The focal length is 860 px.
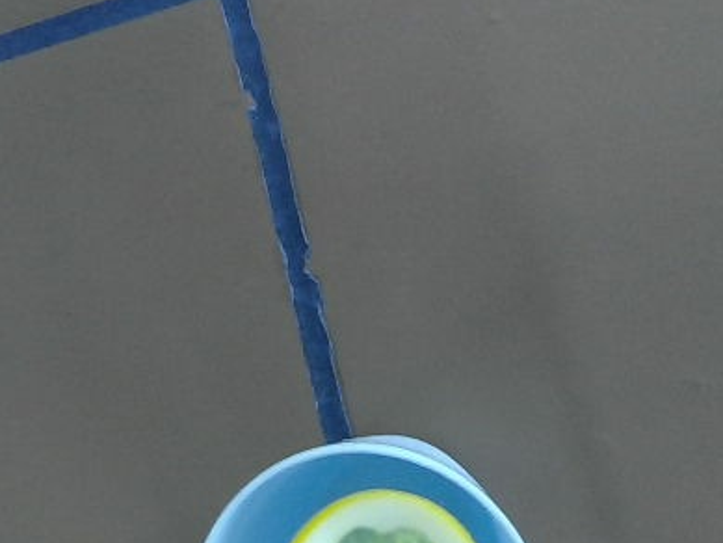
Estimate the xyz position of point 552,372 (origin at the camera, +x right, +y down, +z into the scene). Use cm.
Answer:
(5.8, 3.0, 26.6)

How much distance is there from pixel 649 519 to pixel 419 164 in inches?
4.95

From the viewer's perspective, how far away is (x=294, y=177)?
278mm

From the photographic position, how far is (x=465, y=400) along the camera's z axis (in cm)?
26.9

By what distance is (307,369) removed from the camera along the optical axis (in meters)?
0.28

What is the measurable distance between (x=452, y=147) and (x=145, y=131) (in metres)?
0.10

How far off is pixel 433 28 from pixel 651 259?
3.87 inches

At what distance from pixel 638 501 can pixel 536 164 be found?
10.4 centimetres

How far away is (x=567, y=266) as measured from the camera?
0.27m

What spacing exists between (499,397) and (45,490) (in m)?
0.15

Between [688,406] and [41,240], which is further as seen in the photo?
[41,240]

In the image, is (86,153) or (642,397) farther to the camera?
(86,153)

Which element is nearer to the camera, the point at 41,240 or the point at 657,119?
the point at 657,119

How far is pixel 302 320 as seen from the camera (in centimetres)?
27.5

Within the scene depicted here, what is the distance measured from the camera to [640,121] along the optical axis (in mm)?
266

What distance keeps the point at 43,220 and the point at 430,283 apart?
132 mm

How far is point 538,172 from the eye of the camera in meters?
0.27

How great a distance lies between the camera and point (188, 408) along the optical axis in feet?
0.92

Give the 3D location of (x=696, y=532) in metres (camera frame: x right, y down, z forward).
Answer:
(0.097, 0.076, 0.260)

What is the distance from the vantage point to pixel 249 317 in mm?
278

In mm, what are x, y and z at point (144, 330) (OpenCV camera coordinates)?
(-72, 19, 282)
